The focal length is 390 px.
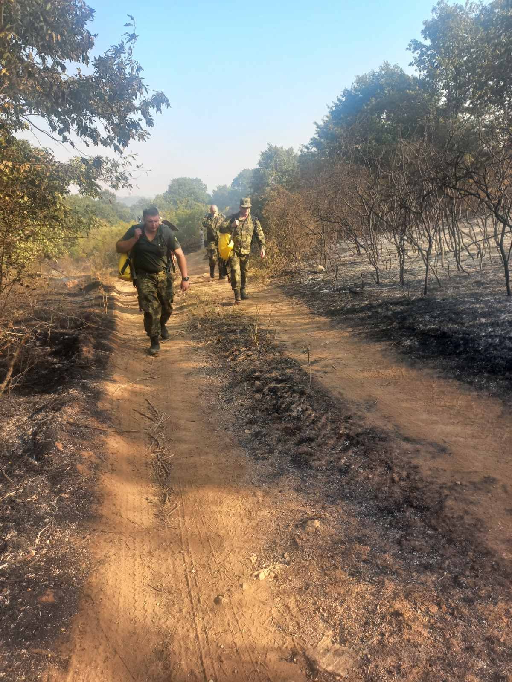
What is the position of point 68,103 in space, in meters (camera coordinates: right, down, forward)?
(-4.12, -5.22, 8.60)

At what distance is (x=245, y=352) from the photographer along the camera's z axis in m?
5.36

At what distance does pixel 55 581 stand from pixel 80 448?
1.24 metres

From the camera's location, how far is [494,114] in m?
11.9

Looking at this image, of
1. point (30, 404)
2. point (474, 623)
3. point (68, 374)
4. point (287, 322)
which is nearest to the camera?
point (474, 623)

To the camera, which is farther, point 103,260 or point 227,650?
point 103,260

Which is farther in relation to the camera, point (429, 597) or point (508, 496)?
point (508, 496)

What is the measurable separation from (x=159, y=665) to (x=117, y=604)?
379 millimetres

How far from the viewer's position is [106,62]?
8.73 m

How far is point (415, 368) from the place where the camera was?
434cm

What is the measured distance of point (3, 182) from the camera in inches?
175

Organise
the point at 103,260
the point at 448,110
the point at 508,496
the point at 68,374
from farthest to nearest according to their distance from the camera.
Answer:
the point at 103,260
the point at 448,110
the point at 68,374
the point at 508,496

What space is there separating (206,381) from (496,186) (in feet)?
20.3

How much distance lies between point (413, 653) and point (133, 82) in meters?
11.0

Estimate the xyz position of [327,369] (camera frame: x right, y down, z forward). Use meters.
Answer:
(0.85, 0.33, 4.63)

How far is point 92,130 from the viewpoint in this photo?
30.1 feet

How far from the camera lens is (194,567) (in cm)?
221

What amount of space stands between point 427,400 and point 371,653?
2.46 metres

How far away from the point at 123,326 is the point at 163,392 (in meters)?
3.39

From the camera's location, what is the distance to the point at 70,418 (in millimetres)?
3502

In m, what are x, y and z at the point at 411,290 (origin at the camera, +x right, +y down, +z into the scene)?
(2.76, -0.90, 6.95)

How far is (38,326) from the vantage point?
16.1 ft
